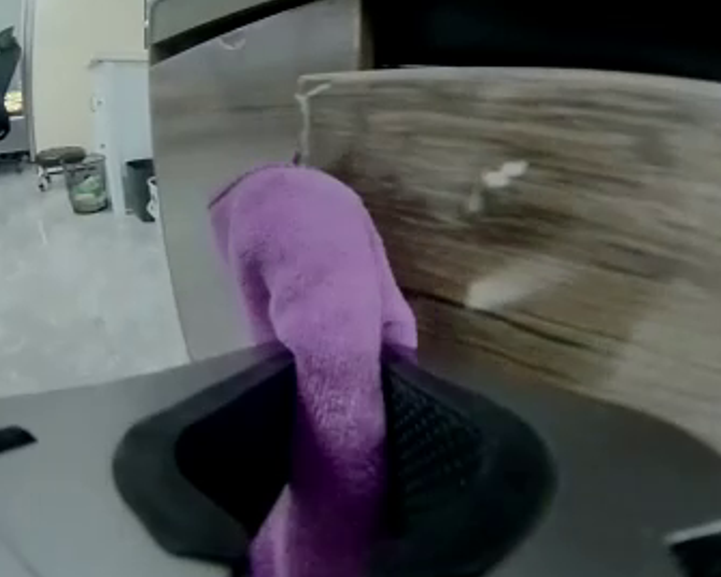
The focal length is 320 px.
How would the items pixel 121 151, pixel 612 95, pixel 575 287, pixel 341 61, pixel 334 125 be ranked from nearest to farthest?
pixel 612 95 < pixel 575 287 < pixel 334 125 < pixel 341 61 < pixel 121 151

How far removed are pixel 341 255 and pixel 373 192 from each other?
0.079 ft

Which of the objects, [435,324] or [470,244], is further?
[435,324]

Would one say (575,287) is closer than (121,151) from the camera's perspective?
Yes

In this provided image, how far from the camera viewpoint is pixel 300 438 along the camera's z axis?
4.06 inches

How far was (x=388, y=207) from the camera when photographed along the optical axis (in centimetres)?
10.4

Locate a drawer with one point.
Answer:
(653, 214)

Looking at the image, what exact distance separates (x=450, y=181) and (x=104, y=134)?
1.95 m

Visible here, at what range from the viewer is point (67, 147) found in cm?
167.4

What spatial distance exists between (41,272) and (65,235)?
13.56 inches

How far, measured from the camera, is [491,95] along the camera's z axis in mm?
71

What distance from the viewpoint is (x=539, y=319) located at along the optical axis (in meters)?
0.09

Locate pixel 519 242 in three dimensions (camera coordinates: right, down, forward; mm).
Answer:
(43, -11, 84)

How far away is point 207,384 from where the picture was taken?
0.263 feet

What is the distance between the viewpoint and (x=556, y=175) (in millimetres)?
71

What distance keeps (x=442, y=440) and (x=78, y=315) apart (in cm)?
117.8

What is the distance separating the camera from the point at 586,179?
0.07 metres

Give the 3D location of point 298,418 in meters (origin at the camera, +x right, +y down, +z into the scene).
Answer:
(-0.018, 0.041, 0.102)
